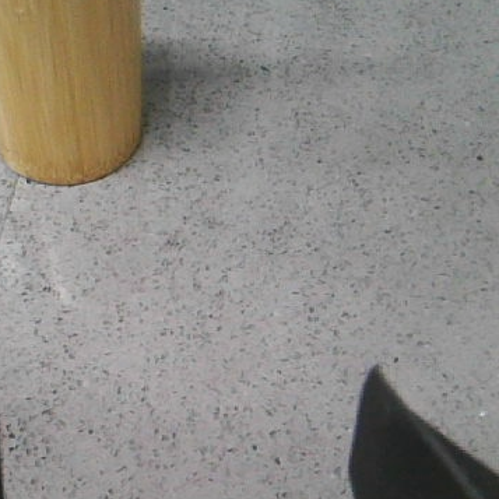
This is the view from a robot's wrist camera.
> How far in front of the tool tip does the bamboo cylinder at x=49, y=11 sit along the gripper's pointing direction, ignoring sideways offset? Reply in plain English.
The gripper's remaining advance to be level with the bamboo cylinder at x=49, y=11 is 0.186 m.
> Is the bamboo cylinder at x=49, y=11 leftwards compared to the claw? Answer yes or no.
yes
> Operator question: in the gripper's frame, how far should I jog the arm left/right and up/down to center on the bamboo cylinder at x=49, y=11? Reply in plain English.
Aligning the claw with the bamboo cylinder at x=49, y=11 in the gripper's own frame takes 0.047 m to the left and 0.068 m up.
